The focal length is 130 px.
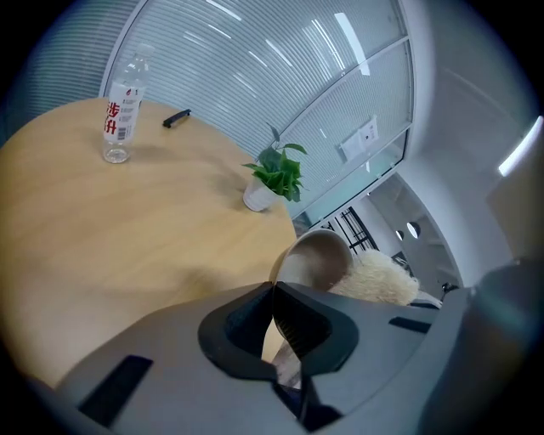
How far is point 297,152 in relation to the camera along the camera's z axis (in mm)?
1004

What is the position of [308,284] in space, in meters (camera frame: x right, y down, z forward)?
(0.046, 0.083, 0.148)

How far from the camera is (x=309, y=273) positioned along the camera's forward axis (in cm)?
14.9

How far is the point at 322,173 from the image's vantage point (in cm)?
134.2

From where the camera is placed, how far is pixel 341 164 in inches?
51.02

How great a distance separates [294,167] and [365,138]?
4.512ft

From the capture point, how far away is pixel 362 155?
4.112ft

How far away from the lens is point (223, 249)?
0.828 ft

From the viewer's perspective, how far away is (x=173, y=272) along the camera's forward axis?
163 millimetres

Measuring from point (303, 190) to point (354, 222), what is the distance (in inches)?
66.40

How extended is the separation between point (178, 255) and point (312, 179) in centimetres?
142.6

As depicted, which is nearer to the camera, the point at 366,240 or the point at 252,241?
the point at 252,241

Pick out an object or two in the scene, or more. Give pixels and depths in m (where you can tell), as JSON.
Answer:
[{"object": "scrubber", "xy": [379, 279]}, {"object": "bowl", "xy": [319, 260], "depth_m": 0.149}]

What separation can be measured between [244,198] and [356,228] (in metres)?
2.713

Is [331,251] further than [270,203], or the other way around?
[270,203]

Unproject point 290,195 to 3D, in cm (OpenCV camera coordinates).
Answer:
(5.5, -6.7, 36.9)

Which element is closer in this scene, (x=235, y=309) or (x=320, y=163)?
(x=235, y=309)

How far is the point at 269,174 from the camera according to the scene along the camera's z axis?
0.998 ft
